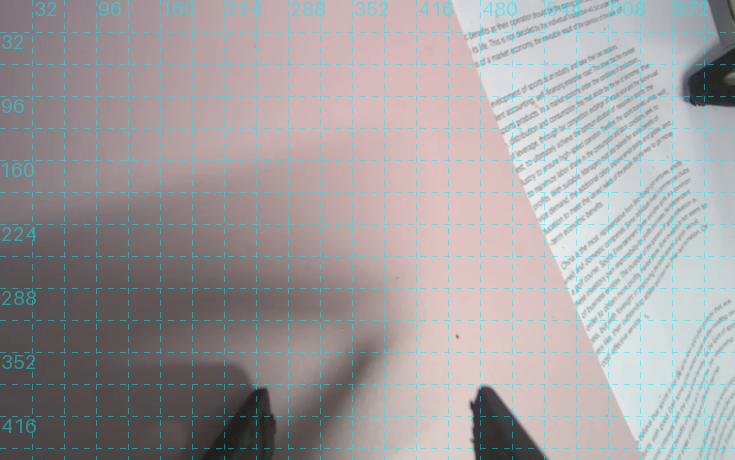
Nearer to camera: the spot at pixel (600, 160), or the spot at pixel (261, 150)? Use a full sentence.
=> Comparing the spot at pixel (600, 160) with the spot at pixel (261, 150), the nearer to the camera is the spot at pixel (261, 150).
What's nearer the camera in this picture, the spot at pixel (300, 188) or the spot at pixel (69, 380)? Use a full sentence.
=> Looking at the spot at pixel (300, 188) and the spot at pixel (69, 380), what sits nearer the lens is the spot at pixel (69, 380).
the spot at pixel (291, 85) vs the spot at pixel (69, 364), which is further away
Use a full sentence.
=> Between the spot at pixel (69, 364) and the spot at pixel (291, 85), the one that lies farther from the camera is the spot at pixel (291, 85).
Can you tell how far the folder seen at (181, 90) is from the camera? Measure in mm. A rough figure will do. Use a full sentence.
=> From the viewpoint of this photo, the folder seen at (181, 90) is 91 millimetres away.
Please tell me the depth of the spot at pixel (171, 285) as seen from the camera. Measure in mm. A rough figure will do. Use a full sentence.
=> The depth of the spot at pixel (171, 285) is 90 millimetres.
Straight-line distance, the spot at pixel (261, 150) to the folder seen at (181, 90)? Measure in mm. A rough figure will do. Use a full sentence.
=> The actual distance between the spot at pixel (261, 150) and the folder seen at (181, 90) is close to 23 millimetres.
